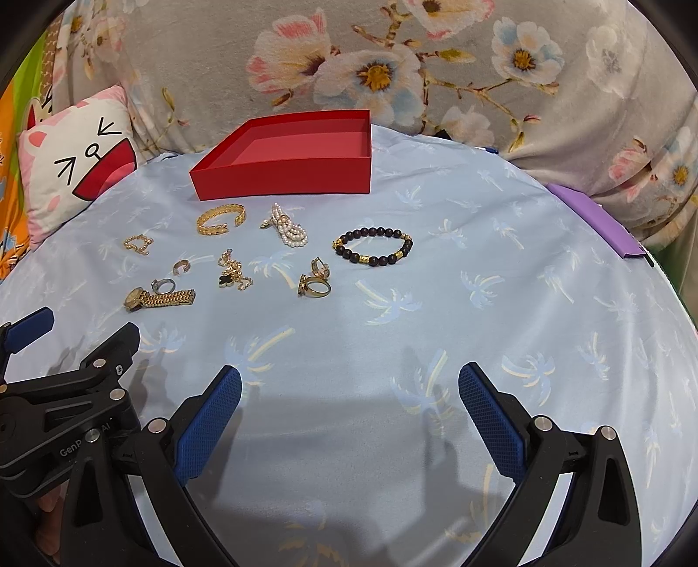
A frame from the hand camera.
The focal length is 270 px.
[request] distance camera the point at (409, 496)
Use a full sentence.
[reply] From the lens, the point at (409, 496) is about 0.099 m away.
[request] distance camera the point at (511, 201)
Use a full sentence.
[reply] From the lens, the point at (511, 201) is about 0.340 m away.
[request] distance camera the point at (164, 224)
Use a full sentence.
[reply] From the lens, the point at (164, 224) is about 0.275 m away.
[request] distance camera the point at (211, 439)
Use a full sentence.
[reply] From the lens, the point at (211, 439) is about 0.076 m away.
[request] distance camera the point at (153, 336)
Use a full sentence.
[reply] From the lens, the point at (153, 336) is about 0.158 m away.
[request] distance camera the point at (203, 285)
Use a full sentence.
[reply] From the lens, the point at (203, 285) is about 0.199 m away.
